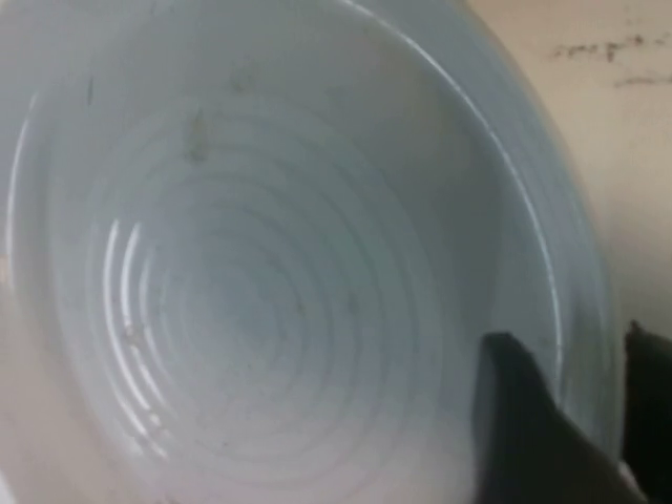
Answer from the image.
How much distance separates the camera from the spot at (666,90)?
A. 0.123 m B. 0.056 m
A
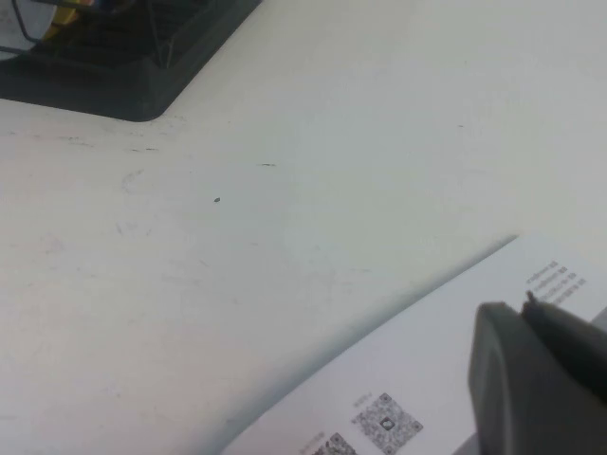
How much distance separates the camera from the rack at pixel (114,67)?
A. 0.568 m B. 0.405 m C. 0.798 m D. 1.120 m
B
